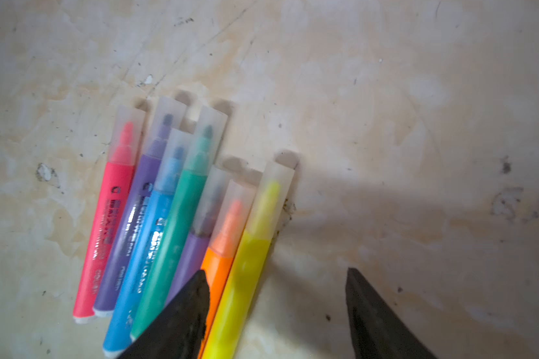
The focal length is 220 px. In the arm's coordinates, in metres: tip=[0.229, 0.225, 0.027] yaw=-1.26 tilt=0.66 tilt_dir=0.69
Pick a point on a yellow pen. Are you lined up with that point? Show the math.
Yellow pen: at (250, 267)
Where the gripper would land if lowered straight down: (289, 269)
Gap right in the image ≈ -0.018 m
Gap up in the image ≈ 0.003 m
Image right, in the arm's axes = (cos(yaw), sin(yaw)) = (cos(-1.26), sin(-1.26)) = (0.306, -0.952)
Image up, in the arm's axes = (-sin(yaw), cos(yaw)) = (0.952, 0.306)
Move = gap right × image right + gap up × image up = -0.018 × (0.306, -0.952) + 0.003 × (0.952, 0.306) = (-0.003, 0.018) m
Goal = tip + move = (0.229, 0.225) + (-0.003, 0.018) = (0.226, 0.243) m
Length of the move = √((-0.003)² + 0.018²) = 0.018 m
Lined up (within 0.02 m)? 0.018 < 0.02, so yes
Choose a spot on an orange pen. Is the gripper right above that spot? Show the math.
Orange pen: at (217, 267)
Where the gripper would land if lowered straight down: (289, 269)
Gap right in the image ≈ -0.035 m
Gap up in the image ≈ 0.002 m
Image right, in the arm's axes = (cos(yaw), sin(yaw)) = (cos(-1.26), sin(-1.26)) = (0.306, -0.952)
Image up, in the arm's axes = (-sin(yaw), cos(yaw)) = (0.952, 0.306)
Move = gap right × image right + gap up × image up = -0.035 × (0.306, -0.952) + 0.002 × (0.952, 0.306) = (-0.009, 0.034) m
Goal = tip + move = (0.229, 0.225) + (-0.009, 0.034) = (0.220, 0.259) m
Length of the move = √((-0.009)² + 0.034²) = 0.035 m
Lined up (within 0.02 m)? 0.035 ≥ 0.02, so no
